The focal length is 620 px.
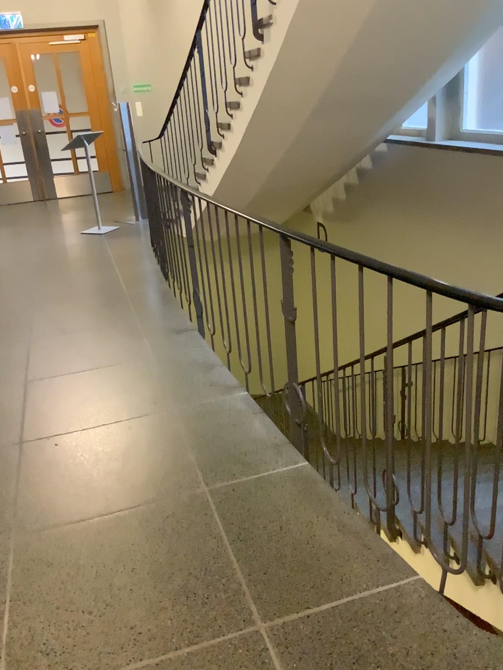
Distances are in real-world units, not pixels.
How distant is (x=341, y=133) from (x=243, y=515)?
3.54m

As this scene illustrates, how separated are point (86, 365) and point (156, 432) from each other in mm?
937

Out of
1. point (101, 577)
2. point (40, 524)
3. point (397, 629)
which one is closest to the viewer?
point (397, 629)

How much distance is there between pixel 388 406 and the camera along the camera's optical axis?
8.06ft

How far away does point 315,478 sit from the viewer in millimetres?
2351

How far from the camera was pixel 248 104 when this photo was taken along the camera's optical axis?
4456 millimetres

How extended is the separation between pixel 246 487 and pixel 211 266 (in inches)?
51.6

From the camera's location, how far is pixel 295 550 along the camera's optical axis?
2.00 metres

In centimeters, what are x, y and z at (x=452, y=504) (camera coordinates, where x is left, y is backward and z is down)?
(-71, -220, 60)

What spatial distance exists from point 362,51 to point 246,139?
1.39 meters

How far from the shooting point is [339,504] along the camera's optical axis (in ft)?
7.17

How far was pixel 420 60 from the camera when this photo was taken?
3.95 metres

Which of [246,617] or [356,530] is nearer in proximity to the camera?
[246,617]

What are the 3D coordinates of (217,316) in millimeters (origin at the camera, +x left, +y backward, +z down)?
(183, -3289, -102)

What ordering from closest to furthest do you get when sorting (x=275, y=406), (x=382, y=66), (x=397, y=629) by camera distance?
(x=397, y=629)
(x=275, y=406)
(x=382, y=66)

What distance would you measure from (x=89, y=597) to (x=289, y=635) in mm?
617

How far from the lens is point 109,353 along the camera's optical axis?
3.64 metres

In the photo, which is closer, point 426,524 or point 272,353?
point 426,524

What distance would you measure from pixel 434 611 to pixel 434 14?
3200mm

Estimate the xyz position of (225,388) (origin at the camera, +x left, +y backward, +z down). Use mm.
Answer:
(129, -3124, 270)

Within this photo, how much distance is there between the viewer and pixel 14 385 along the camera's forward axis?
334 cm

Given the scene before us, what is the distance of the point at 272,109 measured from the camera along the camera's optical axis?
175 inches
